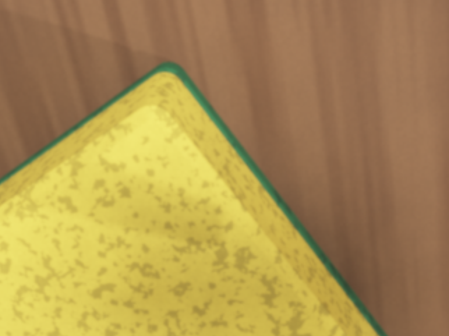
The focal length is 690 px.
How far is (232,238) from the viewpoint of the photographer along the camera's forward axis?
127 millimetres

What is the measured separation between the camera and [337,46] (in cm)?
13.9

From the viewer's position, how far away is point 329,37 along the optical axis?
139 mm

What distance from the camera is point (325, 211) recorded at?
6.13 inches

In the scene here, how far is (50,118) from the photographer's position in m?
0.149

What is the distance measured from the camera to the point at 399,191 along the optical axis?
15.3 cm

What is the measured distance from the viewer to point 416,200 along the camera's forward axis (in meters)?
0.153
